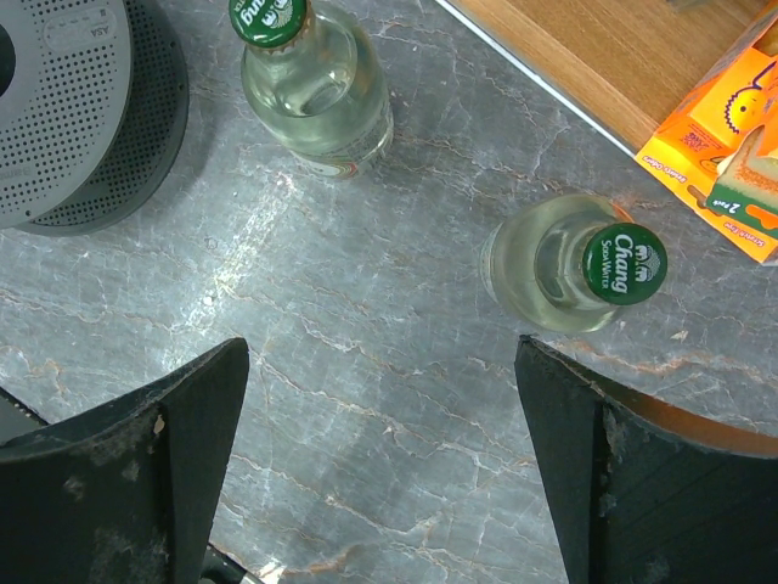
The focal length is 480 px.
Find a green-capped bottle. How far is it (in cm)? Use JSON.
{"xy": [314, 84], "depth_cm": 19.1}
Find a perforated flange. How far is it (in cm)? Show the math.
Position in the image: (141, 155)
Endpoints: (77, 233), (173, 30)
Span in pixels = sqrt((173 - 77)^2 + (233 - 30)^2) = 225 px
Real span: about 16.1 cm
Depth = focal length * real span / span in pixels = 480 * 16.1 / 225 = 34.3 cm
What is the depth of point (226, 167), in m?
0.33
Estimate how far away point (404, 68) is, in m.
0.32
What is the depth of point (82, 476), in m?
0.07
